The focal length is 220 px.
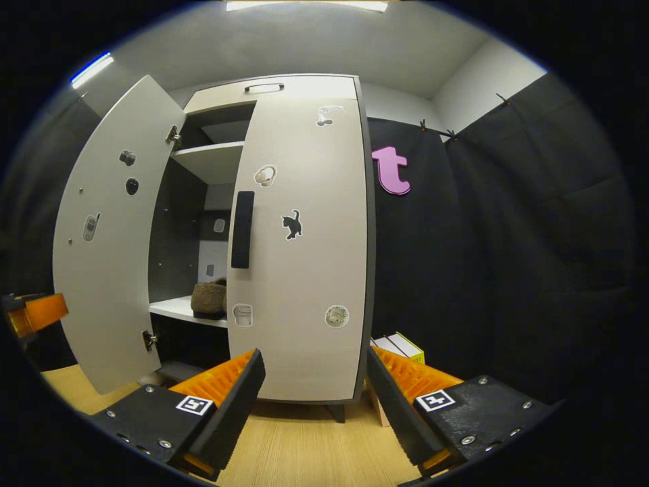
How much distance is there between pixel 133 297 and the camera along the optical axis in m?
0.320

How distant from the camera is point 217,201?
0.693 meters

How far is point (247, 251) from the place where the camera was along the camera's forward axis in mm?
328

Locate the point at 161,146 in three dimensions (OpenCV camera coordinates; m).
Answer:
(-0.384, -0.271, 0.358)

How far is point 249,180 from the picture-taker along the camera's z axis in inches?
14.90

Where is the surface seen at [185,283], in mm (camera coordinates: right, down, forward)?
(-438, 143, 571)

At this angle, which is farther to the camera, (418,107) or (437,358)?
(418,107)

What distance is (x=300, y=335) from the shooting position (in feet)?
1.153

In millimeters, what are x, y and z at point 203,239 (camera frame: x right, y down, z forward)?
(-427, -17, 676)

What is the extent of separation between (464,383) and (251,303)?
35.2cm

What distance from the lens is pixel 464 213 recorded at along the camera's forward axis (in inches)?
32.91

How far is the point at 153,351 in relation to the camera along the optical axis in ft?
1.141

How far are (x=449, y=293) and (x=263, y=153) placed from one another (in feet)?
2.951

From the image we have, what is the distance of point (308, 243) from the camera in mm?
370

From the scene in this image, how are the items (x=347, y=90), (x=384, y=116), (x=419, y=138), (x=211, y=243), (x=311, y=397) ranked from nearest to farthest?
(x=311, y=397)
(x=347, y=90)
(x=211, y=243)
(x=419, y=138)
(x=384, y=116)

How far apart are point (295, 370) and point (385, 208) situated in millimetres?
737

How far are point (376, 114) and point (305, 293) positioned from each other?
1.654 m

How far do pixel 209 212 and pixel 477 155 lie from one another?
117.8cm

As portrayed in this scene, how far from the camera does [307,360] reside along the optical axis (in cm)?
34.6

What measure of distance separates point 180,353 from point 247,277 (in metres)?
0.436

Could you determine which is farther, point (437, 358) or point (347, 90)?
point (437, 358)

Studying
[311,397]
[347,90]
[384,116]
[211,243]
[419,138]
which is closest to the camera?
[311,397]
